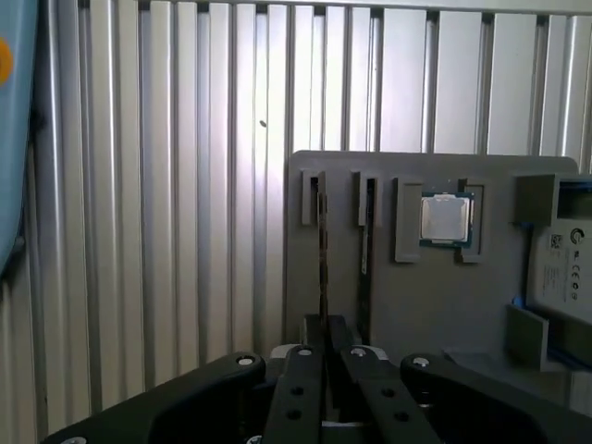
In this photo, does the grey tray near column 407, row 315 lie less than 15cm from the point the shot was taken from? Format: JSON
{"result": false}
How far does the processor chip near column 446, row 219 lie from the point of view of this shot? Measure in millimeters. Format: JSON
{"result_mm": 248}
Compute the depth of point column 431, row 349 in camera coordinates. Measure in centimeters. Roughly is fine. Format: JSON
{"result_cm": 26}
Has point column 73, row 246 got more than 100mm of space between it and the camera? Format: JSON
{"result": true}
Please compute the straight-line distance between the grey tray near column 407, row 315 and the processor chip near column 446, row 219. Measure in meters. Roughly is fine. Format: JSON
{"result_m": 0.07}
